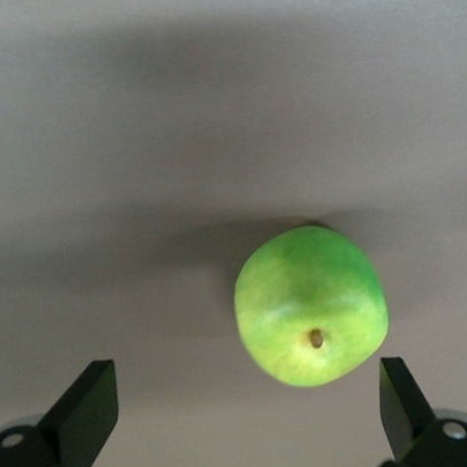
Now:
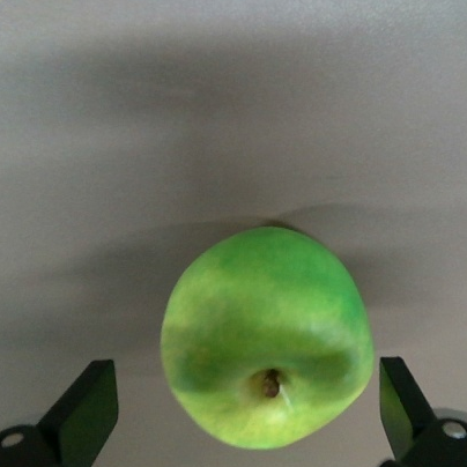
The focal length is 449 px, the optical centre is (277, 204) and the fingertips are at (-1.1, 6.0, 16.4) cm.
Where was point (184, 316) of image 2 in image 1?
[257, 289]
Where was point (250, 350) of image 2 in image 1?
[305, 314]
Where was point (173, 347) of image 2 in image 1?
[249, 311]
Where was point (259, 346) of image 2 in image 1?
[312, 311]
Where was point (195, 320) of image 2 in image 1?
[267, 292]
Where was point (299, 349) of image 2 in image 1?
[340, 314]
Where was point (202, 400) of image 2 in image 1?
[268, 349]
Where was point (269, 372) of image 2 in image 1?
[316, 331]
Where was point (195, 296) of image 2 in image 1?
[266, 275]
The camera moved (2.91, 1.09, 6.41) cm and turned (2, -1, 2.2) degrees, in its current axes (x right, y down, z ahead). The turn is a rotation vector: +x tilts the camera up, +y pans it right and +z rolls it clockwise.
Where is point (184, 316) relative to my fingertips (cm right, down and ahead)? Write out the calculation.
Same point in image 1: (257, 289)
Lens distortion: small
Without the rotation = (257, 289) rotated by (-2, 1, -2.2) degrees = (268, 306)
Disparity in x = 268 - 184 = 84 px
Pixels from centre = 268 - 277 = -9 px
Depth = (focal length * move right - pixels from centre * move ahead) / disparity = (449 * 2.91 - (-9) * 6.41) / 84 = (1306.59 - (-57.69)) / 84 = 1364.28 / 84 = 16.2 cm
Right of the camera = (x - centre x) * depth / focal length = (184 - 277) * 16.2 / 449 = -3.4 cm
Down from the camera = (y - centre y) * depth / focal length = (316 - 204) * 16.2 / 449 = 4.0 cm
From the fingertips = (right, down, depth) - fingertips = (-3.4, 4.0, 16.2) - (-1.1, 6.0, 16.4) = (-2.3, -2.0, -0.2) cm
Would closing now pinch that exact spot? no
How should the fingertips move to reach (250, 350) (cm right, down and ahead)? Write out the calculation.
Same point in image 1: (305, 314)
Lens distortion: small
Without the rotation = (305, 314) rotated by (-2, 1, -2.2) degrees = (318, 330)
Disparity in x = 318 - 250 = 68 px
Pixels from centre = 318 - 277 = 41 px
Depth = (focal length * move right - pixels from centre * move ahead) / disparity = (449 * 2.91 - 41 * 6.41) / 68 = (1306.59 - 262.81) / 68 = 1043.78 / 68 = 15.3 cm
Right of the camera = (x - centre x) * depth / focal length = (250 - 277) * 15.3 / 449 = -0.9 cm
Down from the camera = (y - centre y) * depth / focal length = (350 - 204) * 15.3 / 449 = 5.0 cm
From the fingertips = (right, down, depth) - fingertips = (-0.9, 5.0, 15.3) - (-1.1, 6.0, 16.4) = (0.2, -1.0, -1.1) cm
Would closing now pinch that exact spot? maybe
